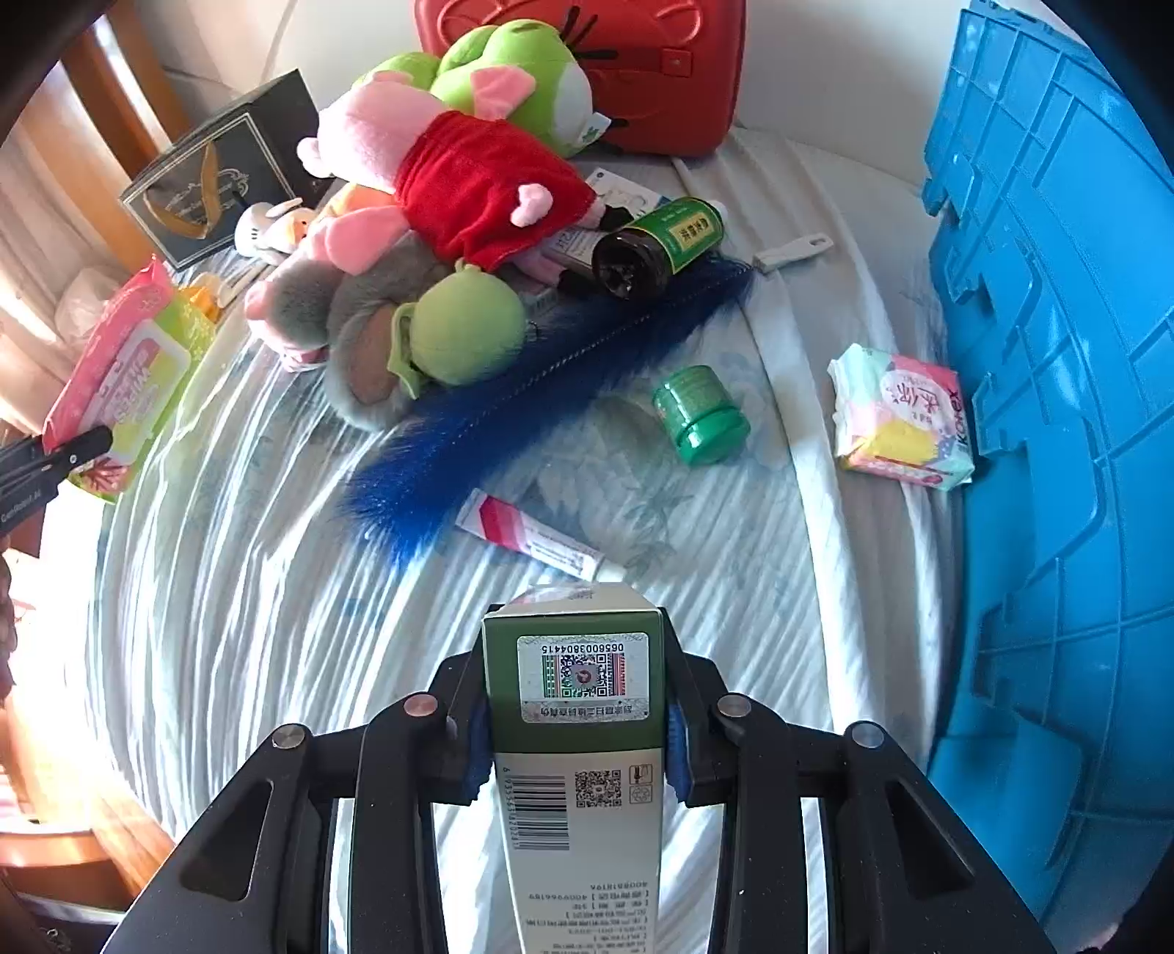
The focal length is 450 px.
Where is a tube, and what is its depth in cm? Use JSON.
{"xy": [536, 536], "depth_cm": 23.4}
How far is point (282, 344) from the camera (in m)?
0.263
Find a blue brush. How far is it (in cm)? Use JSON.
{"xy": [544, 397], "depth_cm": 25.1}
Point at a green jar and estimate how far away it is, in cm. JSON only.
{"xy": [701, 415], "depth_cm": 22.1}
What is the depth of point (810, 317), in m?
0.276
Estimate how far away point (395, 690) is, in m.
0.219
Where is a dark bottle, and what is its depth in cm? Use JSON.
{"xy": [654, 246], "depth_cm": 22.8}
